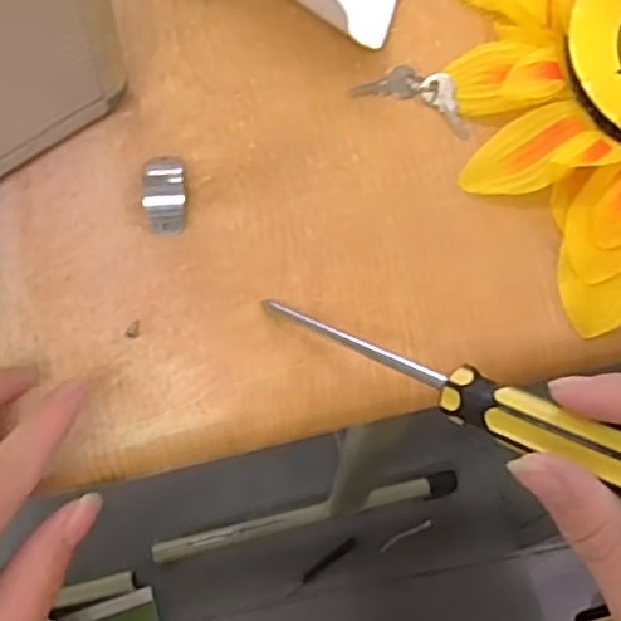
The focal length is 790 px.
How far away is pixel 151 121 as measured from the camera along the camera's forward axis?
0.361 metres

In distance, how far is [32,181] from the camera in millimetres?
348

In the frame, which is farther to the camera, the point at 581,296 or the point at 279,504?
the point at 279,504

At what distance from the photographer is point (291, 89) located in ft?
1.212

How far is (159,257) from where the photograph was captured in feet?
1.107

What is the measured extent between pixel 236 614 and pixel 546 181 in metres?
0.748

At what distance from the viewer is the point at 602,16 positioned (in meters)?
0.358

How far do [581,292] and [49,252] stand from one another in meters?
0.225

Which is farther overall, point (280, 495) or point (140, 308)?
point (280, 495)

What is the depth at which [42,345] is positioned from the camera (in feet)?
1.053

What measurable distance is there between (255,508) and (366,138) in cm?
69.8

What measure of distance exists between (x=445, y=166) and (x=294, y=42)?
98mm

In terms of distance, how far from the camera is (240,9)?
0.384 metres

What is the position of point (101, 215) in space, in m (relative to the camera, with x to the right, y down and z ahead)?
(-0.090, -0.041, 0.344)

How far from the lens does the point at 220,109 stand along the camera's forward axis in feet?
1.195

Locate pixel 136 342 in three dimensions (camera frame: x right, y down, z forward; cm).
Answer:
(-6.9, 1.2, 32.3)

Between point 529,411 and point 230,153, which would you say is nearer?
point 529,411

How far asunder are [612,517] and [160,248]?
0.206 m

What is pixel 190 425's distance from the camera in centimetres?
31.1

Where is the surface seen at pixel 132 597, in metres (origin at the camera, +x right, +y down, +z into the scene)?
(-0.197, 0.318, 0.923)

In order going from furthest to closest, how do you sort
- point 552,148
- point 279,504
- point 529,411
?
point 279,504 → point 552,148 → point 529,411

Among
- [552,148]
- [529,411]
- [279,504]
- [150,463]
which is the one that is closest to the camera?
[529,411]

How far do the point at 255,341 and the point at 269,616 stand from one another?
0.709 m
